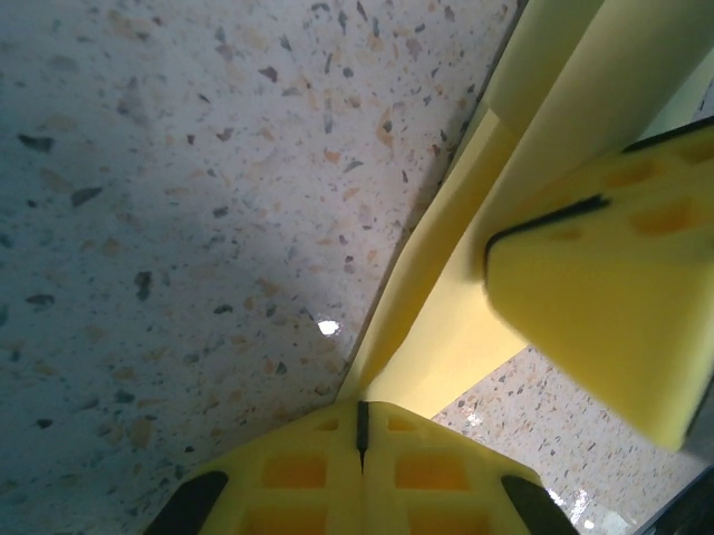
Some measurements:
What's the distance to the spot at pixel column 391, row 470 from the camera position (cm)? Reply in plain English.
6.5 cm, roughly.
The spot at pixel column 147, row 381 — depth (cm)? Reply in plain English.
It's 6.6 cm away.
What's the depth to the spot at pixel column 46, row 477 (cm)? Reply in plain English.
About 6.2 cm.
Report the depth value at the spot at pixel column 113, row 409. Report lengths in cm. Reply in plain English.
6.5 cm.
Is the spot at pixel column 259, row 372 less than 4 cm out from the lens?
no
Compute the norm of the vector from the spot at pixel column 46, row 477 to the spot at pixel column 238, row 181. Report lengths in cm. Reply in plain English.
Straight line: 5.1 cm.
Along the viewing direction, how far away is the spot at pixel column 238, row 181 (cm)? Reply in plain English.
Around 6.5 cm.
